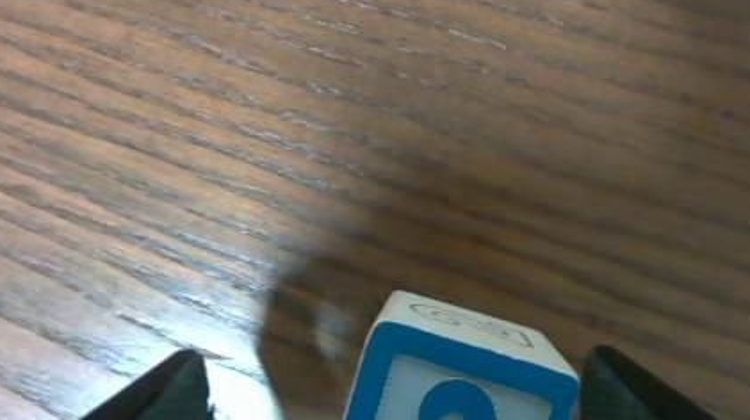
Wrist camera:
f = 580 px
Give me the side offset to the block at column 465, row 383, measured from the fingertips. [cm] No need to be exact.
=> right: 1
